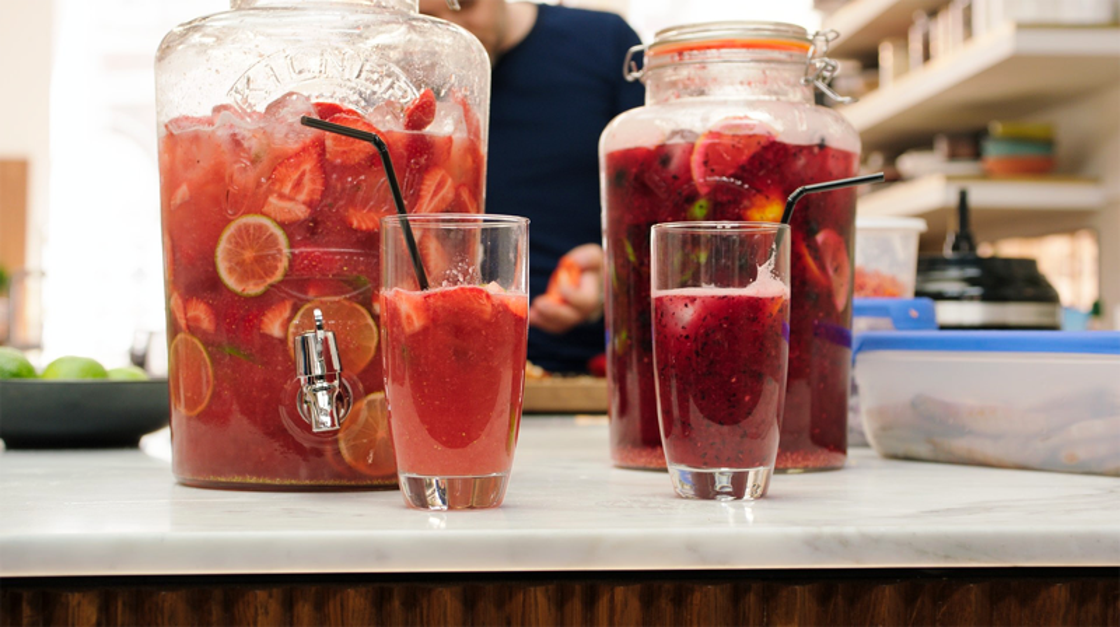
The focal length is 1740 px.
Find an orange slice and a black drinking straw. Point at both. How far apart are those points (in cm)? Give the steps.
Orange slice: pixel (343, 328), depth ≈ 100.7 cm
Black drinking straw: pixel (388, 175), depth ≈ 97.2 cm
Difference in the image plane ≈ 9.0 cm
Depth difference = 100.7 - 97.2 = 3.5 cm
Total distance = √(difference in the image plane² + depth difference²) = √(9.0² + 3.5²) = 9.7 cm
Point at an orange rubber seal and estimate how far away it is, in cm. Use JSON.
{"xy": [730, 45], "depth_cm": 113.0}
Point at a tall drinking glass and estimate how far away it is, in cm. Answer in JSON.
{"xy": [454, 354], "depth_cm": 91.1}
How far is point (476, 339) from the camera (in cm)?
91.2
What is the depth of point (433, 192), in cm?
103.0
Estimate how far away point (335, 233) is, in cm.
100.8
